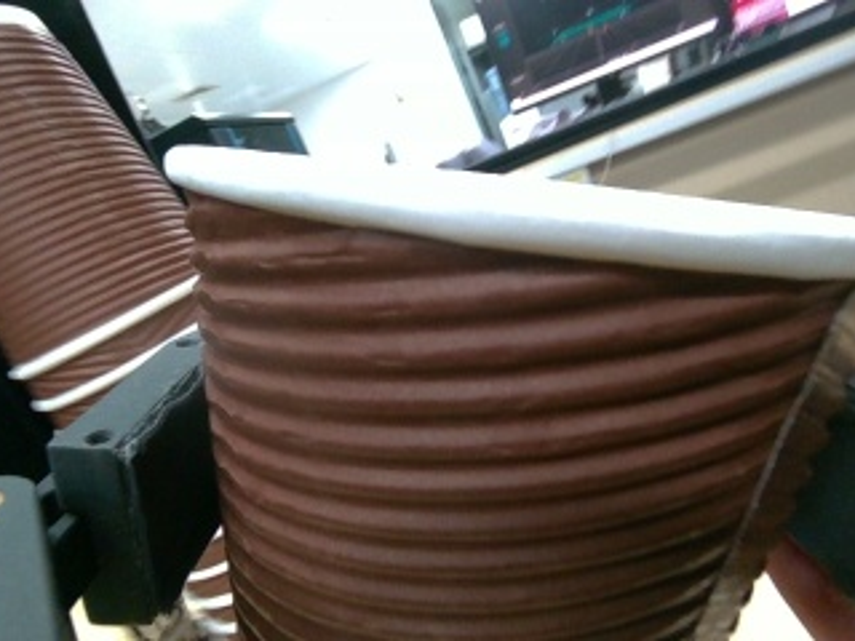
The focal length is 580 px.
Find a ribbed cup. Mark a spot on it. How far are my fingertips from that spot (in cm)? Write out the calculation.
Where the fingertips would meet: at (487, 353), depth ≈ 11.2 cm
Ribbed cup: at (519, 425), depth ≈ 5.4 cm
Forward = object depth - fingertip depth = 5.4 - 11.2 = -5.8 cm
Right of the fingertips ≈ -0.2 cm
Down from the fingertips ≈ 0.3 cm
Total distance = sqrt(forward^2 + right^2 + down^2) = sqrt((-5.8)^2 + (-0.2)^2 + 0.3^2) = 5.8 cm
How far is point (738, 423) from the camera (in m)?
0.060
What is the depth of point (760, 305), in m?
0.055
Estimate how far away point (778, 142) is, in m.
1.341
